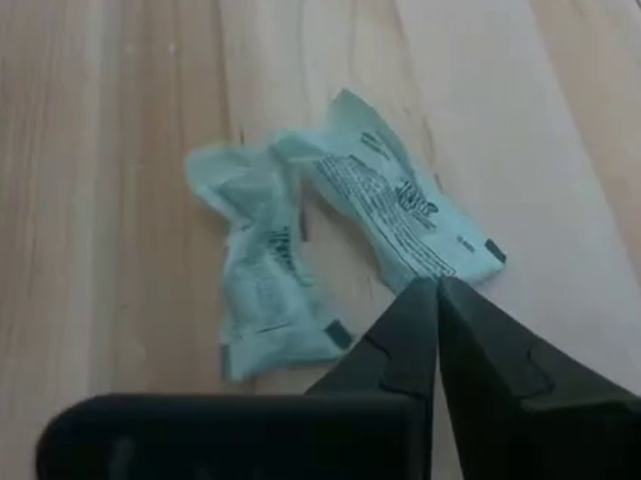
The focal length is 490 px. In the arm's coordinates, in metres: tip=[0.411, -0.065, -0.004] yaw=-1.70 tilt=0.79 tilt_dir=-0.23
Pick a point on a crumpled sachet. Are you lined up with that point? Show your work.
Crumpled sachet: at (395, 209)
Spot straight below the gripper: (428, 306)
Offset right in the image ≈ -0.009 m
Offset up in the image ≈ 0.022 m
Image right, in the arm's axes = (cos(yaw), sin(yaw)) = (cos(-1.70), sin(-1.70)) = (-0.129, -0.992)
Image up, in the arm's axes = (-sin(yaw), cos(yaw)) = (0.992, -0.129)
Move = offset right * image right + offset up * image up = -0.009 * (-0.129, -0.992) + 0.022 * (0.992, -0.129) = (0.023, 0.006) m
Goal = tip + move = (0.411, -0.065) + (0.023, 0.006) = (0.434, -0.059) m
Distance to move = sqrt(0.023^2 + 0.006^2) = 0.024 m
Lined up (within 0.02 m)? 0.024 >= 0.02, so no
